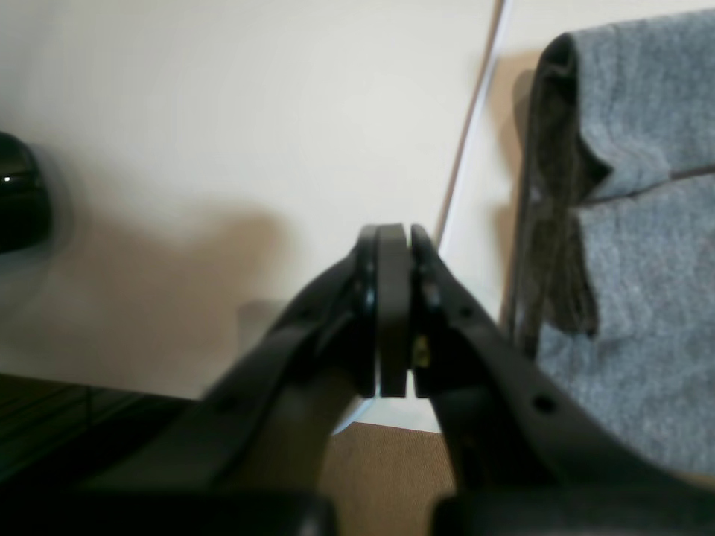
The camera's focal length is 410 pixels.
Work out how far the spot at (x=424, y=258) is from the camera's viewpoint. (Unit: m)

~0.104 metres

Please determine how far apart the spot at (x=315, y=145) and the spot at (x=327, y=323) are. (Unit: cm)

~13.0 centimetres

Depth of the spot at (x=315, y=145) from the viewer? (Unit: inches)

~7.6 inches

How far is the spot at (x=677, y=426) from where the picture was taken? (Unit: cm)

~15.7 centimetres

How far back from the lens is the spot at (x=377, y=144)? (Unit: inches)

~7.2 inches

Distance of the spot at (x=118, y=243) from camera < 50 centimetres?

yes

